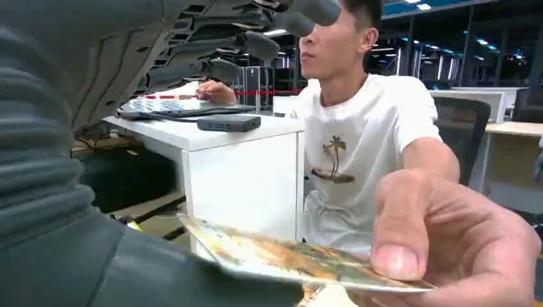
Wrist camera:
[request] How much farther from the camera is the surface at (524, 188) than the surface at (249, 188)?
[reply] 1591 mm.
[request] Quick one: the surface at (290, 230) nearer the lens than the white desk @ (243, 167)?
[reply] No.
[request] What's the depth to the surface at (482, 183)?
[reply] 2070 mm from the camera.
